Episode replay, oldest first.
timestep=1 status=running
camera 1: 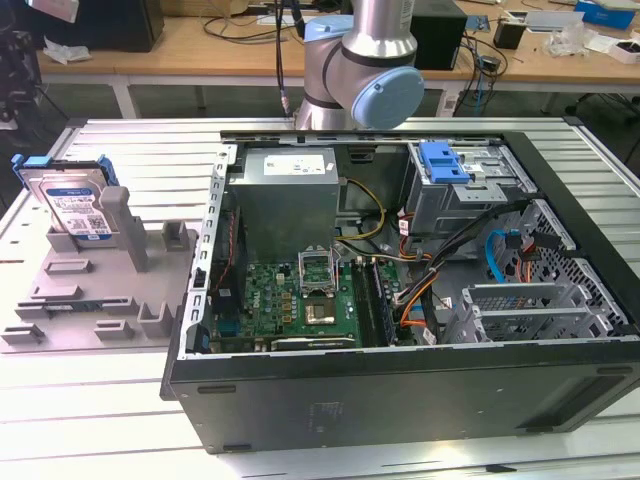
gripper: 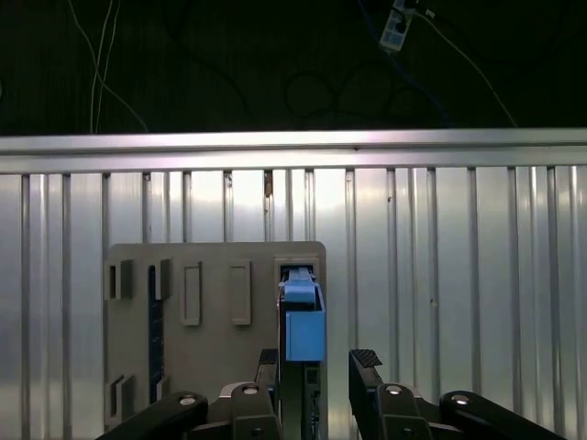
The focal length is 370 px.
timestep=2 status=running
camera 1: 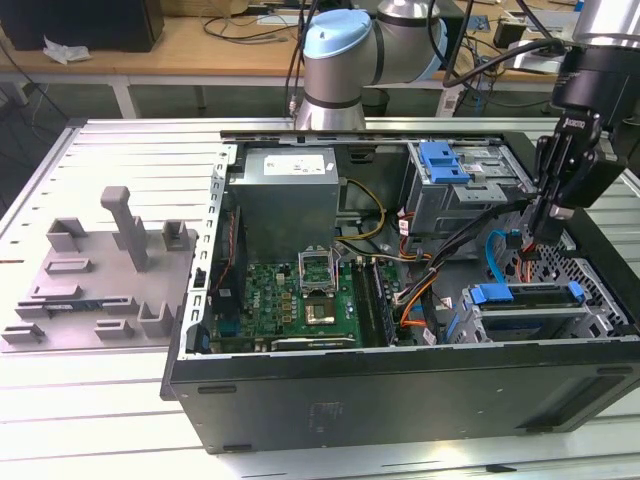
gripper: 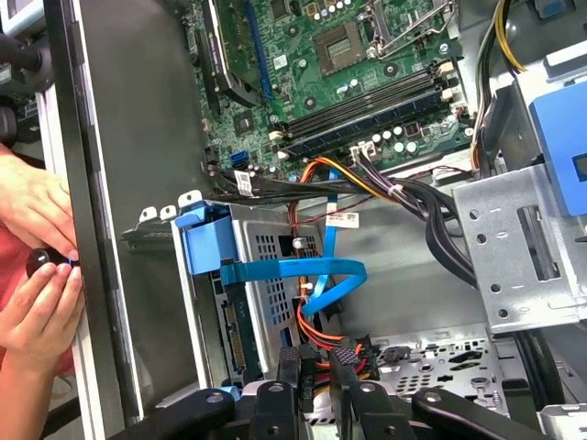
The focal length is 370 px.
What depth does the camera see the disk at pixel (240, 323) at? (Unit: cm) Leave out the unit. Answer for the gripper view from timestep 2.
20.8
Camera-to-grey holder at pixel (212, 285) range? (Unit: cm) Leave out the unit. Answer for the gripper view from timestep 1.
34.1
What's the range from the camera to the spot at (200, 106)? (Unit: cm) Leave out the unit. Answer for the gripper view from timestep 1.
119.5
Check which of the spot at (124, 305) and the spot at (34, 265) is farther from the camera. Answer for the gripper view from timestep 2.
spot at (34, 265)
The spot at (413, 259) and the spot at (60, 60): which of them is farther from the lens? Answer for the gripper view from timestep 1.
spot at (60, 60)
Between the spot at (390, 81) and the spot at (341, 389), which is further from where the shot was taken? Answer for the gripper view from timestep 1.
spot at (390, 81)
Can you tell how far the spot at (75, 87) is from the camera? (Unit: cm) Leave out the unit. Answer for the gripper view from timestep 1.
120.5
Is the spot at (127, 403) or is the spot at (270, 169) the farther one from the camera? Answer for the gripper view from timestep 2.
spot at (270, 169)
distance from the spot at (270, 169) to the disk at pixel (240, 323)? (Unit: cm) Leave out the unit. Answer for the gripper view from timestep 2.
17.7
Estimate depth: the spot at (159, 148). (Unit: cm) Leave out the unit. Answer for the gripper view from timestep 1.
35.5
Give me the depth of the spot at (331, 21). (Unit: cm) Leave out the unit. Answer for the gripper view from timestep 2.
33.1
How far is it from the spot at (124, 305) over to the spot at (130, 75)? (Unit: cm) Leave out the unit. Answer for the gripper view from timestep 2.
18.8
